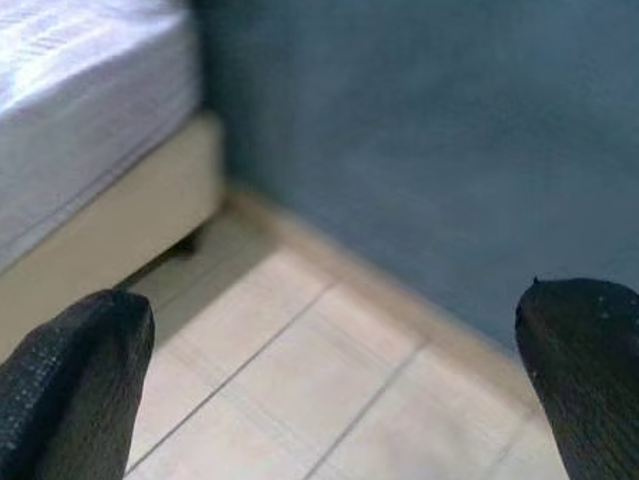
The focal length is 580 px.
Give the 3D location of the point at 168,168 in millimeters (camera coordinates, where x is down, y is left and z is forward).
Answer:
(-104, 223, 852)

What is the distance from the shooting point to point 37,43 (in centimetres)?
65.7

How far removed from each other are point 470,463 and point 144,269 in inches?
24.41

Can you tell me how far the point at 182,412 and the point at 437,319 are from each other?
0.41 meters

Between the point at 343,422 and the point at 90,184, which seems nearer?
the point at 90,184

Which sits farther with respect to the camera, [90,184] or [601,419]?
[90,184]

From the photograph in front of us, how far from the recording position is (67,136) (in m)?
0.67

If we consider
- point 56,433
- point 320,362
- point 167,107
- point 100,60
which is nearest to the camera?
point 56,433

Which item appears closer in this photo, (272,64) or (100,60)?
(100,60)

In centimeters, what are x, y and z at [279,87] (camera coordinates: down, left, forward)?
(-21.8, 5.8, 84.1)

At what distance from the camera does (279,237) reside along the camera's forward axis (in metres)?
1.04

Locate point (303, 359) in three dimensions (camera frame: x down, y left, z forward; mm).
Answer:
(190, 25, 914)

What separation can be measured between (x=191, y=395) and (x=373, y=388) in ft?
0.91

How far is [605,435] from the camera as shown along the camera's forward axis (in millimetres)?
75

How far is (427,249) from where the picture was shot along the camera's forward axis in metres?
0.83

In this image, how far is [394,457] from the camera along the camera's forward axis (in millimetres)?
824

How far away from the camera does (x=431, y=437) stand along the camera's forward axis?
84.3 centimetres

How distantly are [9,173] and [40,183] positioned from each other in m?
0.04

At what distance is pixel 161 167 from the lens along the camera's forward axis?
83.6cm

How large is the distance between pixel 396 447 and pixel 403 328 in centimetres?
19.5

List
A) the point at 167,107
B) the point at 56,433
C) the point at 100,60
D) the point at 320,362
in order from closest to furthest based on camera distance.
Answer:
the point at 56,433, the point at 100,60, the point at 167,107, the point at 320,362

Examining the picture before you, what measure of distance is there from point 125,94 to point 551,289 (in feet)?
2.35

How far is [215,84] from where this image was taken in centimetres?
92.3
